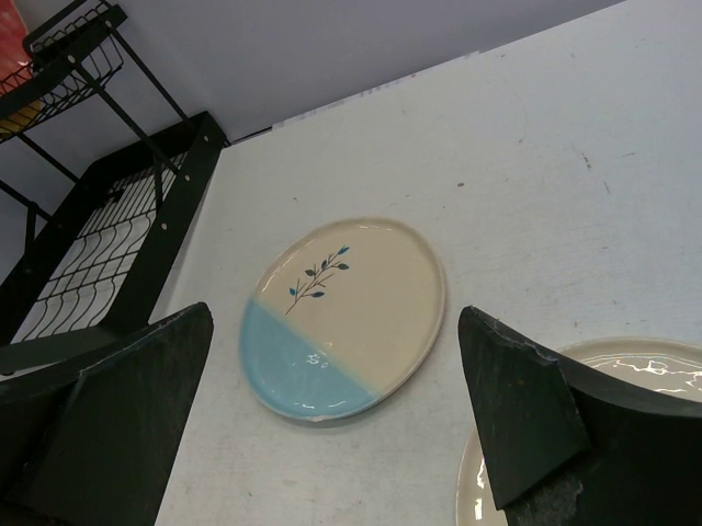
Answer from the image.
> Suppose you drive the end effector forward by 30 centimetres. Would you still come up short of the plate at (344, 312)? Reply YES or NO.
NO.
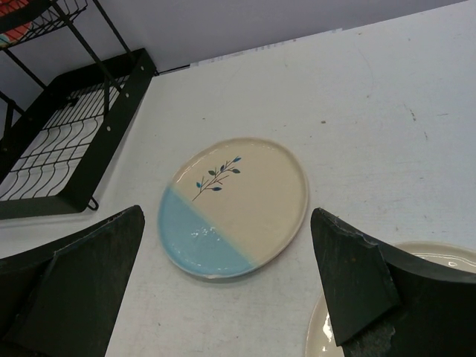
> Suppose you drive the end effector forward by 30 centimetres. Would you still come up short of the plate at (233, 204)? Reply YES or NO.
NO.
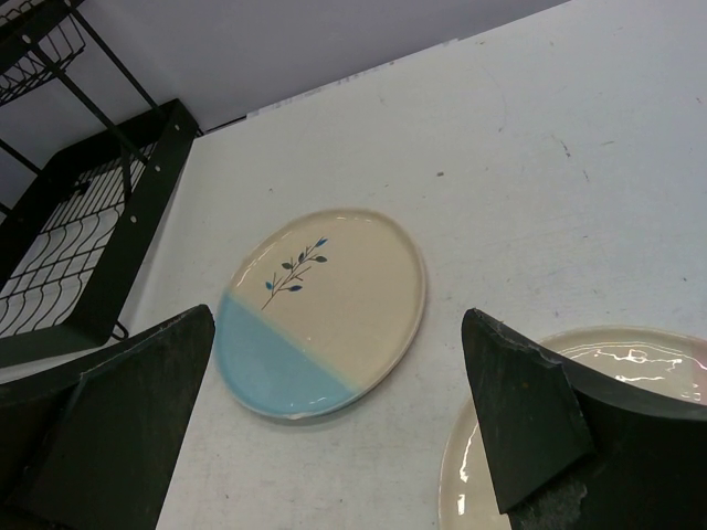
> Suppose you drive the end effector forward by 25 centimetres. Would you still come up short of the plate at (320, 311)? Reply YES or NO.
NO.
